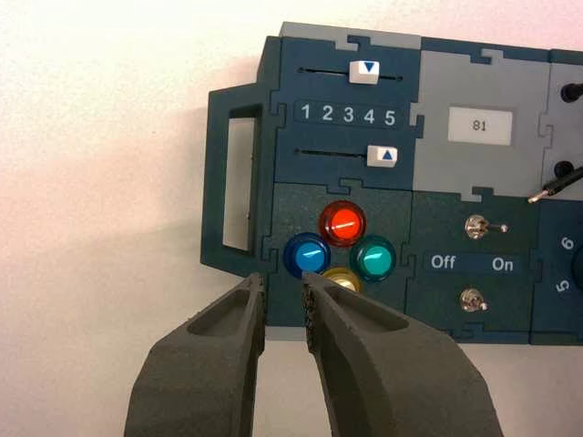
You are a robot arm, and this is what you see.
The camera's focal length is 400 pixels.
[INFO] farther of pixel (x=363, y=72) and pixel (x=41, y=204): Pixel (x=41, y=204)
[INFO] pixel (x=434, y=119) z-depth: 30 cm
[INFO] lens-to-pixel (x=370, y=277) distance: 28 cm
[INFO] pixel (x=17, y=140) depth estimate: 31 cm
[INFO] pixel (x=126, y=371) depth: 33 cm
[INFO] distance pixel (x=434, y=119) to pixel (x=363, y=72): 6 cm
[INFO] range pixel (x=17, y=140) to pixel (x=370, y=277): 31 cm
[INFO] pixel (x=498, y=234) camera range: 31 cm
